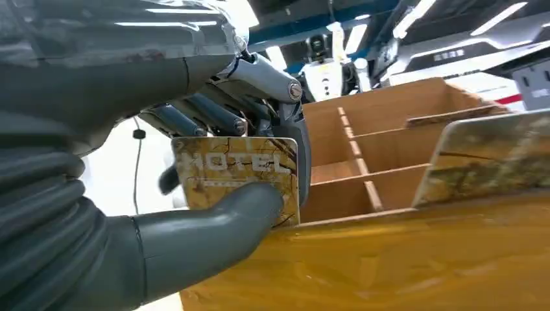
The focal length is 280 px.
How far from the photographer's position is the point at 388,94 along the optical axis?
0.917 feet

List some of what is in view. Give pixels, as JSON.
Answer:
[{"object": "gold hotel card", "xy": [237, 171]}]

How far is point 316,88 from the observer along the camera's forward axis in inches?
80.77
